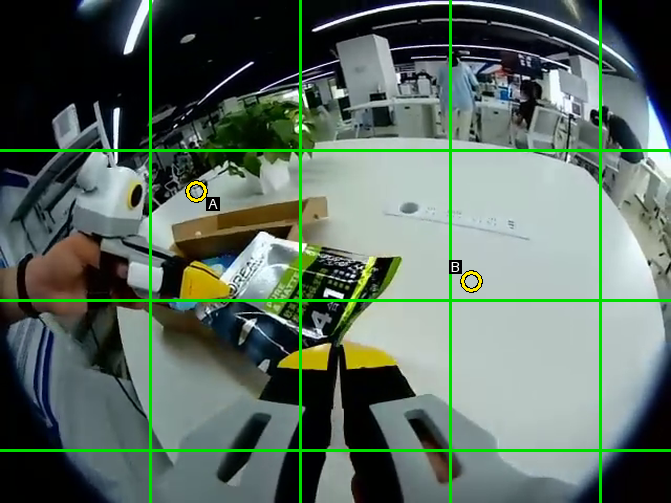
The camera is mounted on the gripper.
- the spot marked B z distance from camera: 259 mm
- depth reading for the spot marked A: 990 mm
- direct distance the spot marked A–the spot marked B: 1237 mm
